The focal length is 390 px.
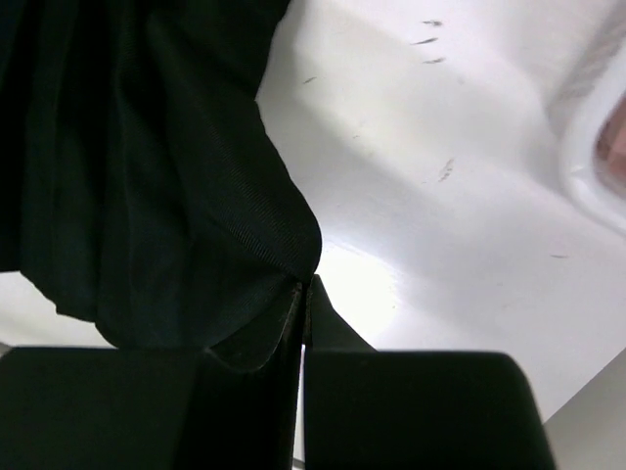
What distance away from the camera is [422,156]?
280mm

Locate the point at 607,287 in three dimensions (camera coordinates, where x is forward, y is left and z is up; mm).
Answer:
(316, -239, -46)

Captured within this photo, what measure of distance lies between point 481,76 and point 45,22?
0.285 metres

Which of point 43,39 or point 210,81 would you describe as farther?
point 43,39

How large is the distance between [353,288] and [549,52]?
0.721 ft

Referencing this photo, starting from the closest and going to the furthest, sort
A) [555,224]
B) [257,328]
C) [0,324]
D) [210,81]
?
1. [257,328]
2. [210,81]
3. [555,224]
4. [0,324]

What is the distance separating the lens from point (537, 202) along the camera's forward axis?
0.290 metres

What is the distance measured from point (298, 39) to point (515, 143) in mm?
168

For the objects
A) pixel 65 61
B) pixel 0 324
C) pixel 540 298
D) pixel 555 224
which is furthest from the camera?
pixel 0 324

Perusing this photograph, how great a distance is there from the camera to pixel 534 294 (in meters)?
0.321

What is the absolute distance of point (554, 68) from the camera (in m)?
0.253

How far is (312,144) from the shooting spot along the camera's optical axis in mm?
279

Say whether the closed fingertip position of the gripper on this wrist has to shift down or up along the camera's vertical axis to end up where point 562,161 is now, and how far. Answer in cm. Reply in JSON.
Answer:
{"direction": "up", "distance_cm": 5.3}

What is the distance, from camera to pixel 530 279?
1.037ft

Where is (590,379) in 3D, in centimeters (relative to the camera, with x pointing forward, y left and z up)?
(35.6, -25.2, -13.8)

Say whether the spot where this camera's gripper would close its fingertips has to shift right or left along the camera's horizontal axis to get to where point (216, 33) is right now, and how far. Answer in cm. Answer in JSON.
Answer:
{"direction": "left", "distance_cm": 5.7}

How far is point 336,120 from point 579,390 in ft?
1.117

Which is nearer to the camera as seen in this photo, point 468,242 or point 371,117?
point 371,117

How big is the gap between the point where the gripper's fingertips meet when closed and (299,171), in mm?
153

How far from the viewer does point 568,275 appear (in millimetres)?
313

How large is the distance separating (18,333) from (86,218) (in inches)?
7.13

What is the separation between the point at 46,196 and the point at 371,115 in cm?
23.9

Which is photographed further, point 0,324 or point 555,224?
point 0,324

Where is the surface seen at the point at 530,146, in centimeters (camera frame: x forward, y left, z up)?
(27.4, -15.0, 6.2)

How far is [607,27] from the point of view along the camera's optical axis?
23.7cm

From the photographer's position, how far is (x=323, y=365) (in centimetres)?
3.3

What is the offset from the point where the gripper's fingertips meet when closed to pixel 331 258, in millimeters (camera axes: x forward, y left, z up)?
(166, -14, -3)
